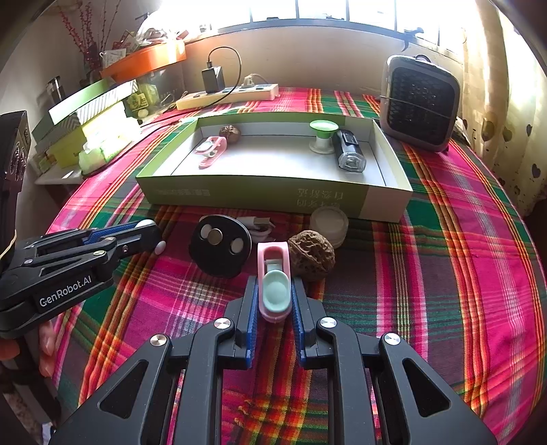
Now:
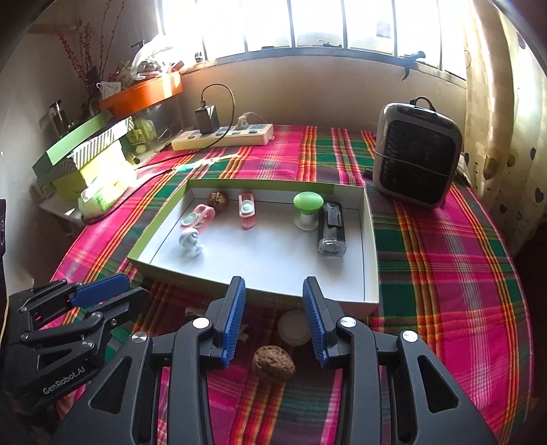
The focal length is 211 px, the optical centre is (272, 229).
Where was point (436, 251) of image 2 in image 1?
[446, 183]
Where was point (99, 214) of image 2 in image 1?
[101, 165]
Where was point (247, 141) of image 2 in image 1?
[254, 97]
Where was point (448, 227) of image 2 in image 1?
[453, 168]
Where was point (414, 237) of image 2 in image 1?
[425, 168]
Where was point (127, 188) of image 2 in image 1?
[130, 142]
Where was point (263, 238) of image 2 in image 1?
[280, 159]
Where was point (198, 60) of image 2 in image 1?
[203, 30]
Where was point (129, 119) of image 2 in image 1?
[133, 81]
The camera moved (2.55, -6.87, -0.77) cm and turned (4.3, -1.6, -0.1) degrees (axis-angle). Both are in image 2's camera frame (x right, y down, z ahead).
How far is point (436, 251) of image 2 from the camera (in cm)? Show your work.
Same point in image 1: (446, 183)
Lens distortion: too large to triangulate
Depth by eye: about 19.4 cm
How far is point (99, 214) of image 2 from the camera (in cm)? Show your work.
Same point in image 1: (101, 165)
Lens distortion: too large to triangulate
Depth by eye: about 30.6 cm
